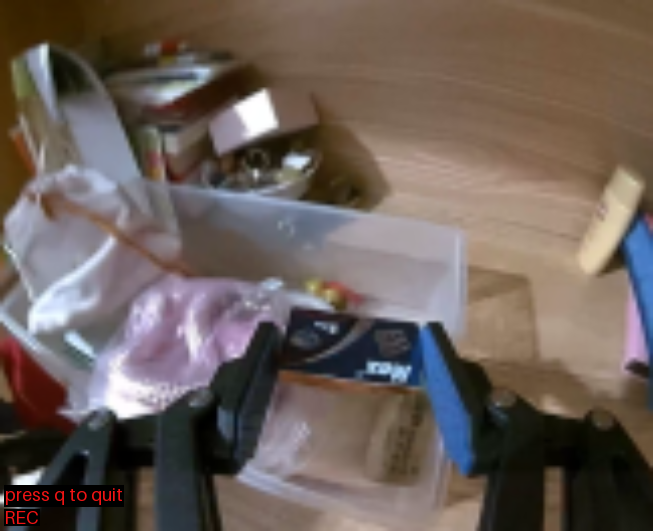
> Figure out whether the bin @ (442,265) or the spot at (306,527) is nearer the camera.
spot at (306,527)
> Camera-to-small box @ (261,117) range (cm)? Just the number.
25.5
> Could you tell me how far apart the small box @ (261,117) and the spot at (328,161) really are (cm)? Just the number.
10.2
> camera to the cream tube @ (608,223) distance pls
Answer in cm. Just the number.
21.2
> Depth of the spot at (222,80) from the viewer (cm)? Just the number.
27.2
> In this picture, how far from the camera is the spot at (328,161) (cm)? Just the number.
34.0
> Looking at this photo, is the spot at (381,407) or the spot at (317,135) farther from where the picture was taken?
spot at (317,135)
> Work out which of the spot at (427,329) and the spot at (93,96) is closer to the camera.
spot at (427,329)
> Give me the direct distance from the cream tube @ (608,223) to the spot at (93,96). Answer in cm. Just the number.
43.8
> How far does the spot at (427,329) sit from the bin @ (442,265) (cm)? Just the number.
11.7
